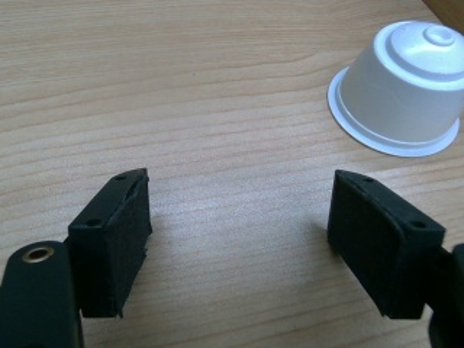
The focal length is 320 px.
A grasp on the white plastic creamer cup near (399, 96) requires a jaw opening of about 4.1 cm.
